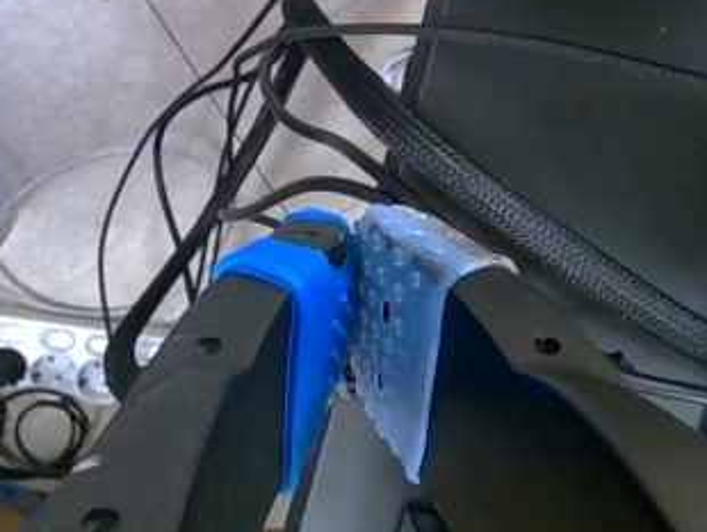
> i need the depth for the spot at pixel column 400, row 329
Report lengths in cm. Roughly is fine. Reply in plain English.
I'd estimate 11 cm.
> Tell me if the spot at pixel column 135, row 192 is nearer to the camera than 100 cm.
Yes.
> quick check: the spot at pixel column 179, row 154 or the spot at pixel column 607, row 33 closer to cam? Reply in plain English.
Should be the spot at pixel column 607, row 33.
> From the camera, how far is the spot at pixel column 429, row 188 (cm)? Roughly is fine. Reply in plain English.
It's about 34 cm away.
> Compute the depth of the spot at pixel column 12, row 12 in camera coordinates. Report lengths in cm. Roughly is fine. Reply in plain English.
77 cm from the camera.
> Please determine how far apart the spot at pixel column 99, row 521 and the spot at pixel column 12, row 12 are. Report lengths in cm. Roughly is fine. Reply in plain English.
It comes to 79 cm.
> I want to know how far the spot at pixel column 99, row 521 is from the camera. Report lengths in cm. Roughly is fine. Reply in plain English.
The spot at pixel column 99, row 521 sits about 7 cm away.
